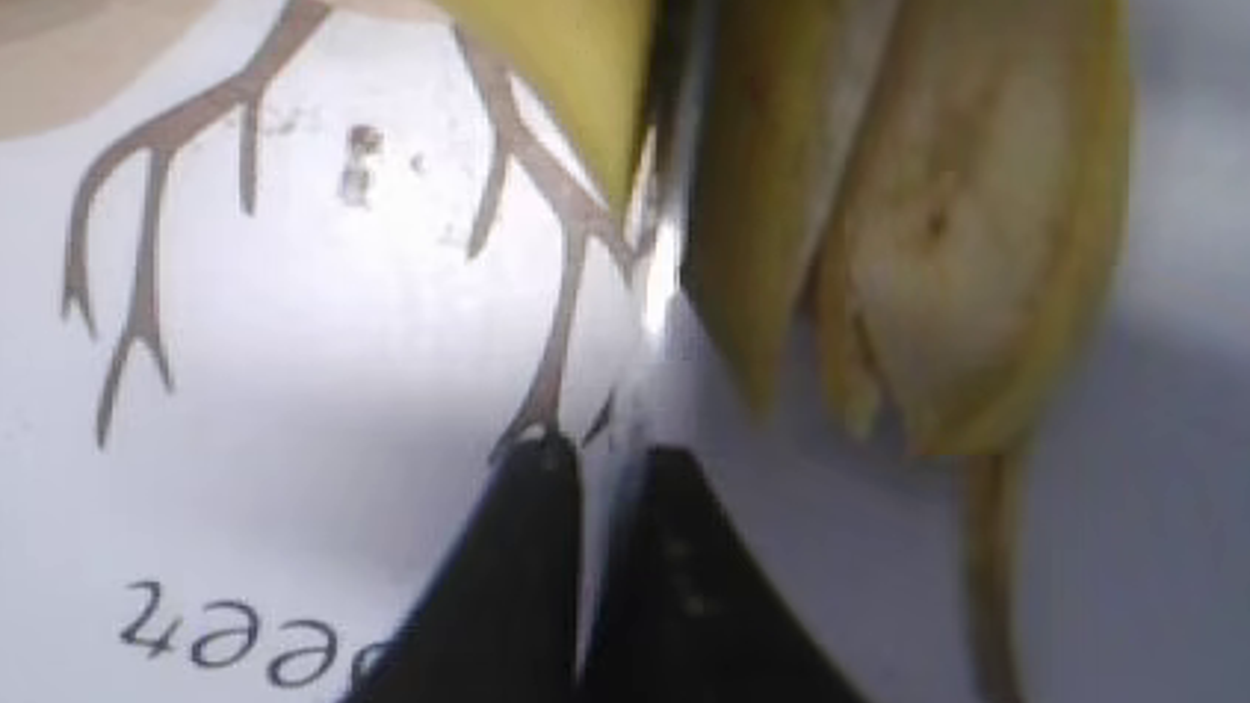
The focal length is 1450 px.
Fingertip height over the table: 4 cm
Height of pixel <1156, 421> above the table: 0 cm
